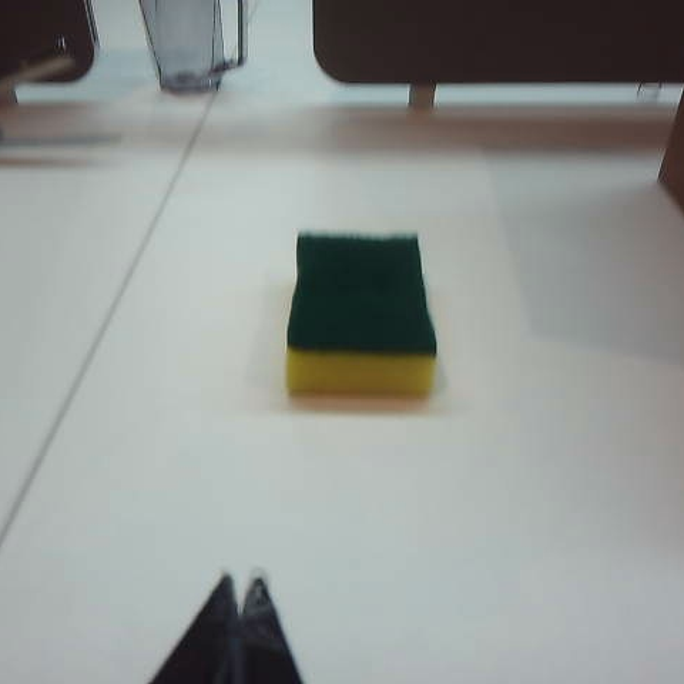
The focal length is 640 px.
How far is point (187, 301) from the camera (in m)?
0.377
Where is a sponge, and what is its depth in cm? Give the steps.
Pixel: (359, 338)
Edges: (292, 313), (428, 315)
Apparent size = sqrt((428 - 292)^2 + (315 - 313)^2) = 136 px
True size ≈ 6.7 cm
Depth = focal length * true size / apparent size = 640 * 6.7 / 136 = 31.5 cm
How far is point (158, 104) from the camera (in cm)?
64.5
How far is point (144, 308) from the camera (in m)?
0.373
